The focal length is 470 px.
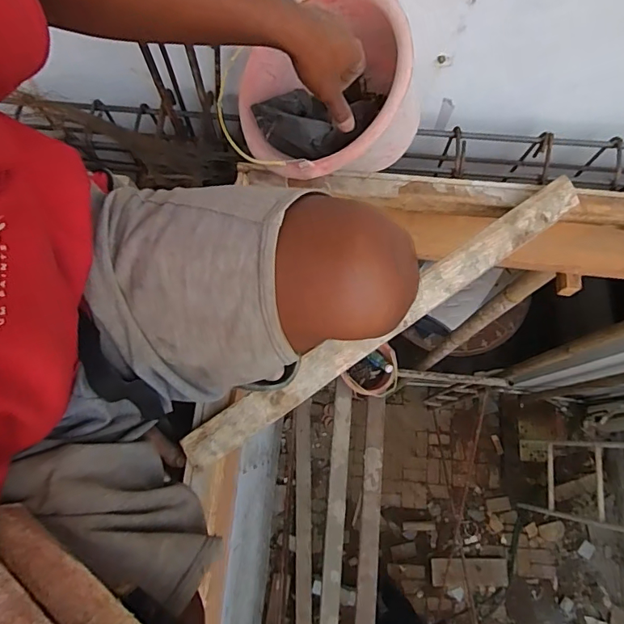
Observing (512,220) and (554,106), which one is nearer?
(512,220)

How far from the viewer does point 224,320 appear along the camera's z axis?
389mm

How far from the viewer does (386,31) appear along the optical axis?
0.739m

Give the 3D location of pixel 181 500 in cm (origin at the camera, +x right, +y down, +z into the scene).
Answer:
(-14.1, 20.3, 50.3)

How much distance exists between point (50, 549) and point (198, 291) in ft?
0.768

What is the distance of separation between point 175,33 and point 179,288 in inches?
8.83

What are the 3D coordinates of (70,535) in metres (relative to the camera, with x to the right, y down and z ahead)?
(-0.218, 0.202, 0.421)

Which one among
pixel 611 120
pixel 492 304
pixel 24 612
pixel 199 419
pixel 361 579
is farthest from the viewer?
pixel 361 579

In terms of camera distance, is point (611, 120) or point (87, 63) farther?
point (611, 120)

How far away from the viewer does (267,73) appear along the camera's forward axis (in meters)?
0.777

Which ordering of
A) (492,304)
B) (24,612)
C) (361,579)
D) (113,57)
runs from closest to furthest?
1. (24,612)
2. (113,57)
3. (492,304)
4. (361,579)

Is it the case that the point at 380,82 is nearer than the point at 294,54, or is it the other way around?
the point at 294,54

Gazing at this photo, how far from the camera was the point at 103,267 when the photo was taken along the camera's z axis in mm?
435

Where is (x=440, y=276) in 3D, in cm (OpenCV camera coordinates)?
(20.9, -5.9, 76.0)

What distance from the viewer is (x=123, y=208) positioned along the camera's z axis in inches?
17.17

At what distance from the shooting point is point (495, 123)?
91.9 cm

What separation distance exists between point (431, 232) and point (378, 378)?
139.4cm

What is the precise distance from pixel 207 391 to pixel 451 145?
0.739 m

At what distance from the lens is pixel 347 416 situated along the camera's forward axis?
2399 millimetres

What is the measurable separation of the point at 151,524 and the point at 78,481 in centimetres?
8.2

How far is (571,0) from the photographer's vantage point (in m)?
0.686

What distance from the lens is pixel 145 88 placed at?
90.5 centimetres

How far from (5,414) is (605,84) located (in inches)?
39.32
